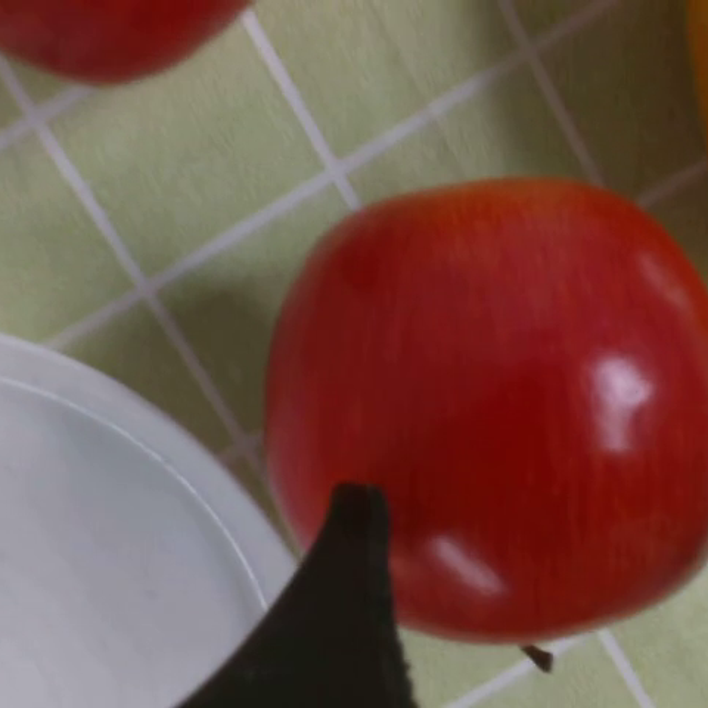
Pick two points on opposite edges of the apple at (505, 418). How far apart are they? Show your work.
True span ≈ 7.0 cm
Endpoints: (505, 180), (505, 642)
Span in pixels = 642 - 180 = 462 px
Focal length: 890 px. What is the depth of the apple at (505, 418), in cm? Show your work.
Distance from the camera = focal length × true span / span in pixels = 890 × 7.0 / 462 = 13.5 cm
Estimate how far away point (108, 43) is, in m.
0.130
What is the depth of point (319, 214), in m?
0.189
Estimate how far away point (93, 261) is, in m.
0.188
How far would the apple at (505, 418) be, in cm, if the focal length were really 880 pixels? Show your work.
Distance from the camera = focal length × true span / span in pixels = 880 × 7.0 / 462 = 13.3 cm
